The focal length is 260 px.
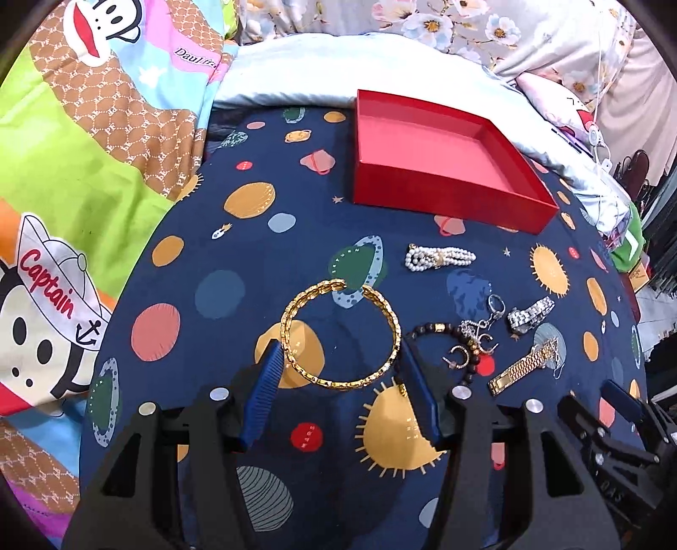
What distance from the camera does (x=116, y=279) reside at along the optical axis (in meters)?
0.213

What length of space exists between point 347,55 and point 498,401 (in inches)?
33.00

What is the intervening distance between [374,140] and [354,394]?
12.41 inches

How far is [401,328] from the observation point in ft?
0.593

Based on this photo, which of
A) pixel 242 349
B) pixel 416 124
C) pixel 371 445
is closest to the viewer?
pixel 371 445

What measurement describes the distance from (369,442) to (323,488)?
0.042m

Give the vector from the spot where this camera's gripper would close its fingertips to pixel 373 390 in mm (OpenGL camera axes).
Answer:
(23, -40, -25)

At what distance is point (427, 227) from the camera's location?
0.238 meters

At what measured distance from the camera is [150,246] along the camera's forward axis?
7.95 inches

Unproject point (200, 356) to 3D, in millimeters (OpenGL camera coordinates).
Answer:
(-95, -56, -155)

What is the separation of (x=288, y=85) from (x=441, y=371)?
46.8 cm

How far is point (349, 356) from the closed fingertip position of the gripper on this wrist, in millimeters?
42

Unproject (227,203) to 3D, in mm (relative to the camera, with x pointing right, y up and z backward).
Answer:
(-111, 71, -237)

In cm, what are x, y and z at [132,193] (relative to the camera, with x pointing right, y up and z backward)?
(-24.9, 9.9, -22.9)

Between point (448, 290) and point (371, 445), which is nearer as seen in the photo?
point (371, 445)

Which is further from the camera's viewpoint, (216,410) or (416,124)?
(416,124)

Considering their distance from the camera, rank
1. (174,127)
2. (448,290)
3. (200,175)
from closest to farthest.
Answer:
(448,290) → (200,175) → (174,127)

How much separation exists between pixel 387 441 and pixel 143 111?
491 millimetres

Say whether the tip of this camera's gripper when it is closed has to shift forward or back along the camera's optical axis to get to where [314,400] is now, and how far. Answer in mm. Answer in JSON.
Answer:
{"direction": "forward", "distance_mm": 18}

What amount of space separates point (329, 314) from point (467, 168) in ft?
0.953

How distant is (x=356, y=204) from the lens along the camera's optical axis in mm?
246

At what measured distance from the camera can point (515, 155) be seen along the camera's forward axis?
28.8cm

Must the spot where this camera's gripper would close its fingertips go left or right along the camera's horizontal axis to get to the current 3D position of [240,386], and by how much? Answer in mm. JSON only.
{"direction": "left", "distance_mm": 33}

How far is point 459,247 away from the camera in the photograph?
227mm

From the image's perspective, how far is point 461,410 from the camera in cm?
6.6

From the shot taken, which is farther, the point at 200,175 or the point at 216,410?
the point at 200,175

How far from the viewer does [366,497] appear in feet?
0.377
